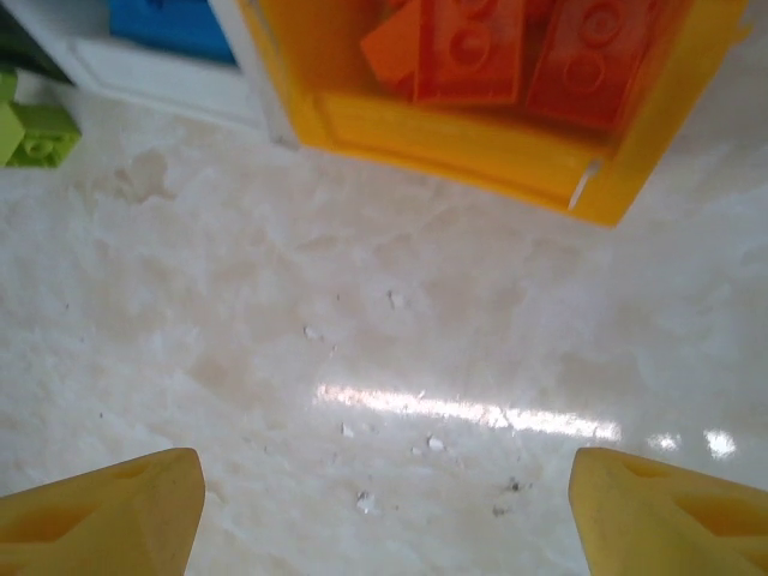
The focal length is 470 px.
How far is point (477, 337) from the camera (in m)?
0.209
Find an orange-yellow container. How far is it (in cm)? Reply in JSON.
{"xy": [585, 173], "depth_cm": 14.1}
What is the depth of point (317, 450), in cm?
25.8
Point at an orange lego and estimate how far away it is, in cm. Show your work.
Pixel: (471, 39)
Endpoints: (419, 52), (521, 52)
Apparent size = 521 - 419 = 102 px
Real size: about 3.1 cm
Depth = focal length * real size / apparent size = 470 * 3.1 / 102 = 14.3 cm
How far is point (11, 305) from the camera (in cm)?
33.2
